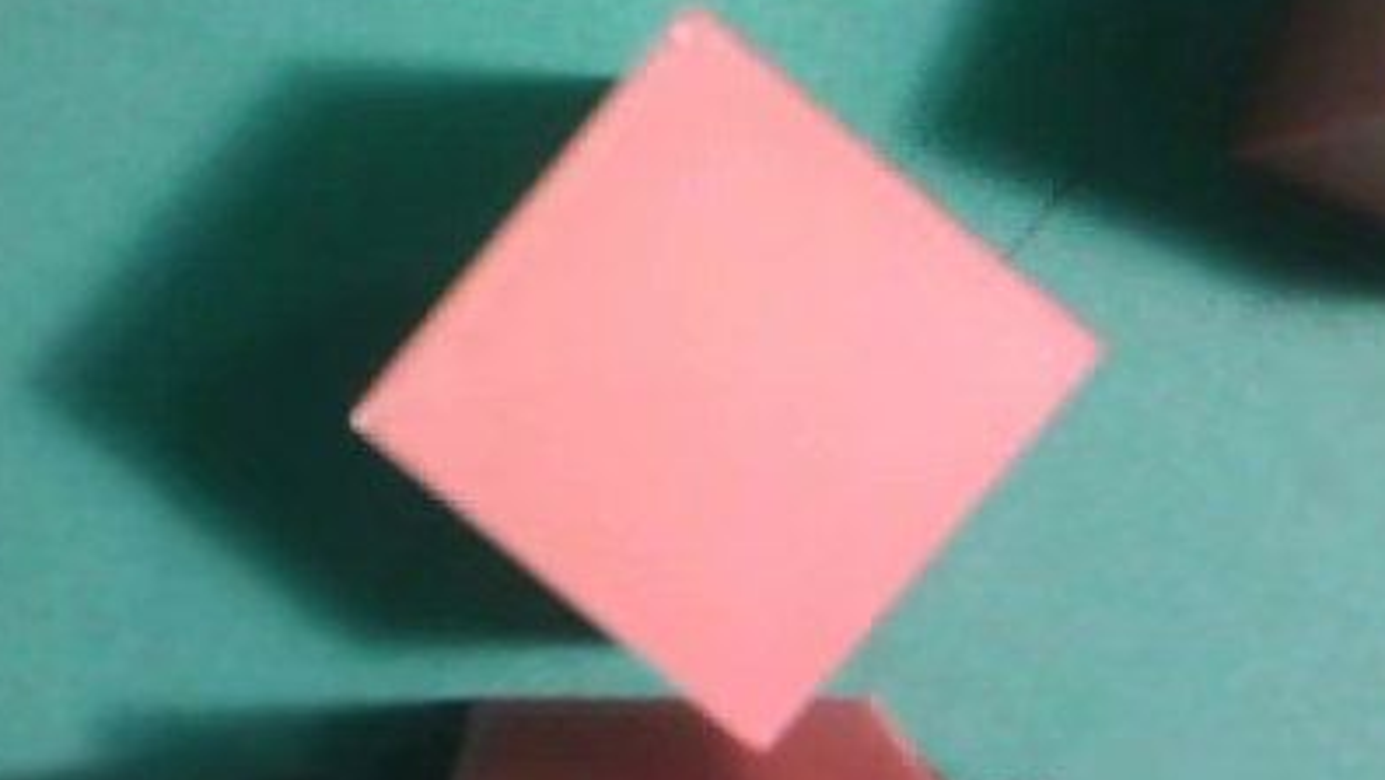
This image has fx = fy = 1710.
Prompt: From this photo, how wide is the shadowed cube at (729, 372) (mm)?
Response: 31 millimetres.

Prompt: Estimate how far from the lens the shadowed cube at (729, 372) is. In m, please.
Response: 0.098 metres.

